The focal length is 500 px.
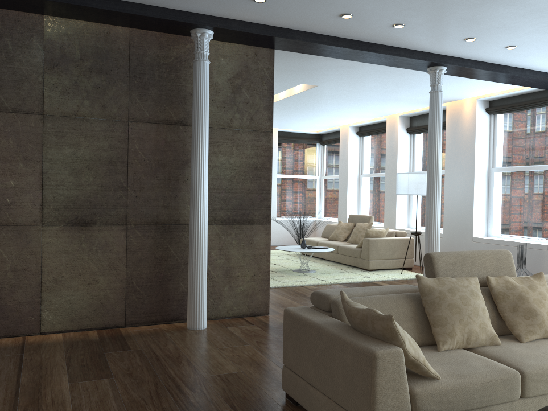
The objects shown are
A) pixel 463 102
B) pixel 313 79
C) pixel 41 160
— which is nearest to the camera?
pixel 41 160

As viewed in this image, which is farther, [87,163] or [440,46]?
[440,46]

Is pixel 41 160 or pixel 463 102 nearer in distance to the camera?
pixel 41 160

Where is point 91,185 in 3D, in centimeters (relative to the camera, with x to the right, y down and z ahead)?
(-172, -19, 473)

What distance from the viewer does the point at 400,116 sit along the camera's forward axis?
10430 mm

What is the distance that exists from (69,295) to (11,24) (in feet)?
8.13

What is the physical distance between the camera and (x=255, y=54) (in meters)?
5.39

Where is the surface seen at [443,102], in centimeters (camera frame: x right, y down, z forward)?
(296, -180, 884)

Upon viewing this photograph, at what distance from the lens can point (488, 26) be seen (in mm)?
4915

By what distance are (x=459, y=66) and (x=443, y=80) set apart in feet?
3.97

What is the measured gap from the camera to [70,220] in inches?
184

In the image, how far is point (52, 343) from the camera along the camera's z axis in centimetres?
434

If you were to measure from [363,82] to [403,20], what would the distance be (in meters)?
2.61

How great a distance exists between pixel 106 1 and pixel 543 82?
18.4 ft

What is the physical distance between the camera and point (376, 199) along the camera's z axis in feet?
38.1

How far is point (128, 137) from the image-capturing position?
487cm

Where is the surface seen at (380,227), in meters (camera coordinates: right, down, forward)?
(2.31, 0.48, 10.91)

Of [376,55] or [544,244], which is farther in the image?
[544,244]

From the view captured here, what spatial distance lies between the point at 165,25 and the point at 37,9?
1108 millimetres

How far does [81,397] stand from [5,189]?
215cm

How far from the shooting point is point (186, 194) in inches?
202

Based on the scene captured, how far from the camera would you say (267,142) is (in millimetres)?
5480

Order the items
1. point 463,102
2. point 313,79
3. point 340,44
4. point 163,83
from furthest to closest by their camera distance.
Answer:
point 463,102 > point 313,79 > point 340,44 > point 163,83
